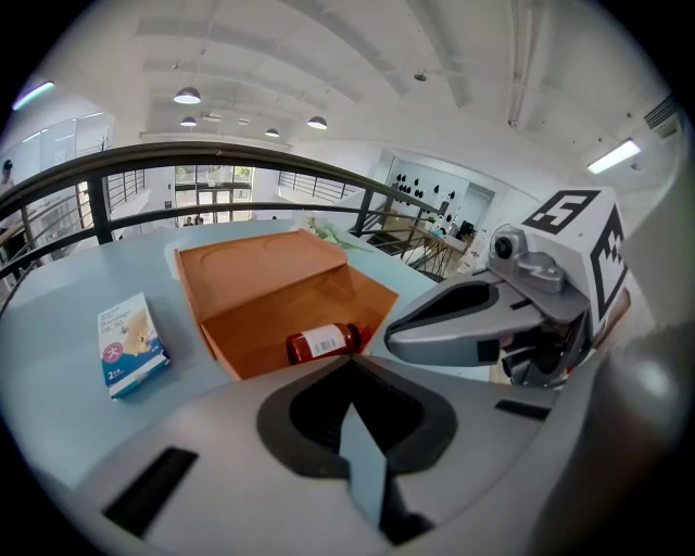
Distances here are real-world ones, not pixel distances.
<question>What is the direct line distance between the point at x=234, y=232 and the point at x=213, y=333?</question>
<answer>0.38 m</answer>
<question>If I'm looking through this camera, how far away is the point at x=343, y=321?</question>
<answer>0.26 m</answer>
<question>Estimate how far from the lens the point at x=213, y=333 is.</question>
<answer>0.14 m</answer>
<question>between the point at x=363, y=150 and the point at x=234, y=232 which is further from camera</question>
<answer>the point at x=363, y=150</answer>
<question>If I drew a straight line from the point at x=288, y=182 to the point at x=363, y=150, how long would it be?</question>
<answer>2.84 m</answer>
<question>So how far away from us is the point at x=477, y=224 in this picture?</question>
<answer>3.98 m</answer>
